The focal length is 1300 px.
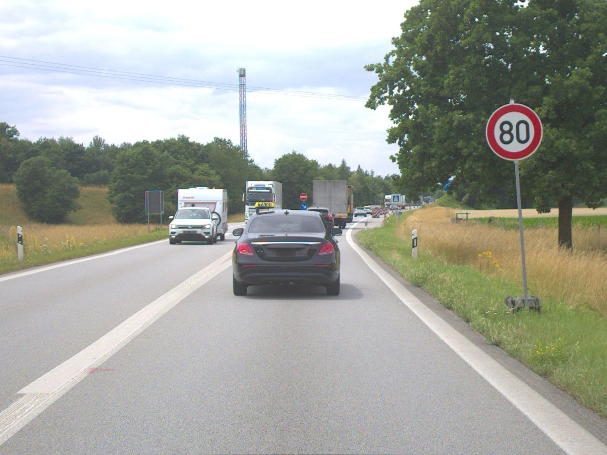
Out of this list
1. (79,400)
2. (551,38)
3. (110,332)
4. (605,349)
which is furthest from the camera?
(551,38)

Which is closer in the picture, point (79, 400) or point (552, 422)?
point (552, 422)

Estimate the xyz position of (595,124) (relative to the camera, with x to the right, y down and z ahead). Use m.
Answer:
(9.39, -3.30, 41.90)

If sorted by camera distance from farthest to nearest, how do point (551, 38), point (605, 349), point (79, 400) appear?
point (551, 38) > point (605, 349) > point (79, 400)

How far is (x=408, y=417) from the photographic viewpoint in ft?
31.0

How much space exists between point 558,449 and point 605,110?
29587 millimetres

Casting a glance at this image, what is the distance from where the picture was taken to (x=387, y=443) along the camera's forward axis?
8.38 metres

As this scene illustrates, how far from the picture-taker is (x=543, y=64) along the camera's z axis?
38.5 meters

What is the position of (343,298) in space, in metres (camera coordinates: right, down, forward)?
(0.66, 1.17, 21.47)

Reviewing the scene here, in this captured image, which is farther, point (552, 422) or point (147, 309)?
point (147, 309)

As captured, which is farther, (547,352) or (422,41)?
(422,41)

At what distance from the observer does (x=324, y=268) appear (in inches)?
797

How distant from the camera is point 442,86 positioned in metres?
39.3

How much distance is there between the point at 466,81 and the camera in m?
38.2

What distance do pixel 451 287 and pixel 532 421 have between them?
13109 millimetres

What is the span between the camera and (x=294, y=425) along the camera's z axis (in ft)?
29.5

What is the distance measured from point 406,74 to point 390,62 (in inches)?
25.1

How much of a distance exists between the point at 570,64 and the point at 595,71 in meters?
5.43

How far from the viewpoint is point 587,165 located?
118 ft

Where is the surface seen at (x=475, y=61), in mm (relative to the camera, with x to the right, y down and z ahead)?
(5154, -4957, 38991)

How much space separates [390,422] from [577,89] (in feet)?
94.3

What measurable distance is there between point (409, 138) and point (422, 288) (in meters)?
20.7

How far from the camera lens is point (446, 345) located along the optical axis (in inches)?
572
